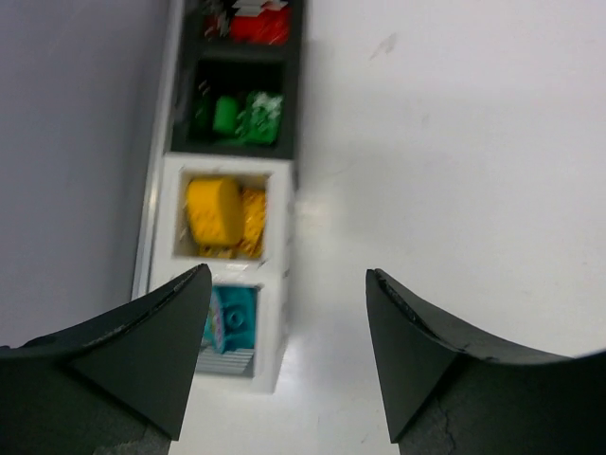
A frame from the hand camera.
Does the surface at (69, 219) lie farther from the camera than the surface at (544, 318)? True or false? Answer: false
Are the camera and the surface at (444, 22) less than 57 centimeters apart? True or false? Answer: true
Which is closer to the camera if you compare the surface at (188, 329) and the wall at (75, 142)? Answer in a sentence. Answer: The surface at (188, 329) is closer.
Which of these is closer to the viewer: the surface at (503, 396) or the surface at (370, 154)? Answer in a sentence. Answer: The surface at (503, 396) is in front.
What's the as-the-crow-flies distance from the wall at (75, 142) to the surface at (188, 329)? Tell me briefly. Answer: Close to 29.7 centimeters.
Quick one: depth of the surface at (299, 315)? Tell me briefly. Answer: Depth: 42.6 centimeters.
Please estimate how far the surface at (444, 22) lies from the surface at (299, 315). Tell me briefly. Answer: Somewhere around 39.5 centimeters.
